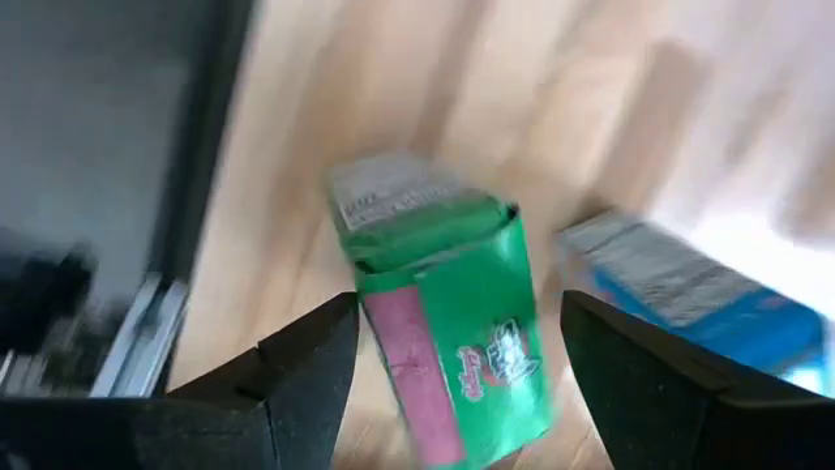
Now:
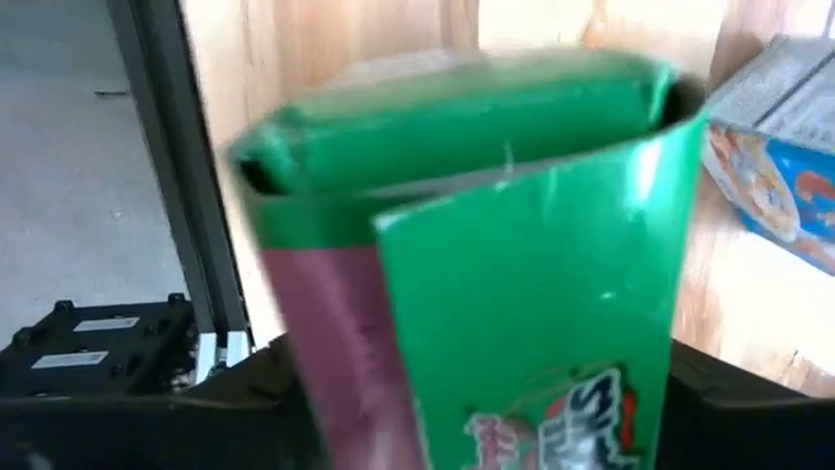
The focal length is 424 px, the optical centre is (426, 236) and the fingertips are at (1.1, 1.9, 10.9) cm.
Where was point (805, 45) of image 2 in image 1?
[624, 216]
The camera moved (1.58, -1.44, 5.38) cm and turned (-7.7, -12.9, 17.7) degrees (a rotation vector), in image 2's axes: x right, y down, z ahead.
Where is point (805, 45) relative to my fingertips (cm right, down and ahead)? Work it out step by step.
Match in image 1: (624, 216)
Lens distortion: small
Corrected for the turn = (624, 216) rotated by (7.7, 12.9, -17.7) degrees = (734, 65)
Disparity in x = 734 − 805 = -71 px
Pixels from centre = 734 − 426 = 308 px
Depth = (focal length × move right − pixels from centre × move ahead) / disparity = (424 × 1.58 − 308 × 5.38) / (-71) = (669.92 − 1657.04) / (-71) = -987.12 / (-71) = 13.9 cm
Right of the camera ≈ 12.6 cm
Down from the camera ≈ -6.3 cm
Offset = (right, down, depth) − fingertips = (12.6, -6.3, 13.9) − (1.1, 1.9, 10.9) = (11.5, -8.2, 3.0) cm
Would closing now pinch that exact spot? no
